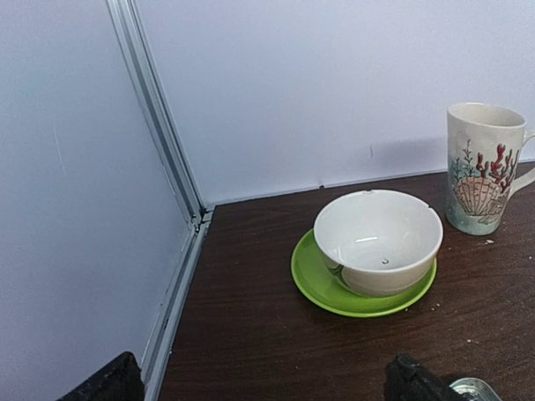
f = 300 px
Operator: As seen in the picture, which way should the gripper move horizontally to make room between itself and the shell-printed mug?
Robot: left
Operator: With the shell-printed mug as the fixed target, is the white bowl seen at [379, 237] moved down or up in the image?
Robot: up
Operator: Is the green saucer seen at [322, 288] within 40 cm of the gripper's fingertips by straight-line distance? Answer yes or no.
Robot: yes
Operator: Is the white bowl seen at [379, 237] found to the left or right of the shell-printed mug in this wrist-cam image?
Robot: left
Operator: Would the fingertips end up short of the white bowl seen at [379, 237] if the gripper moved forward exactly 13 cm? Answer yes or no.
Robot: yes
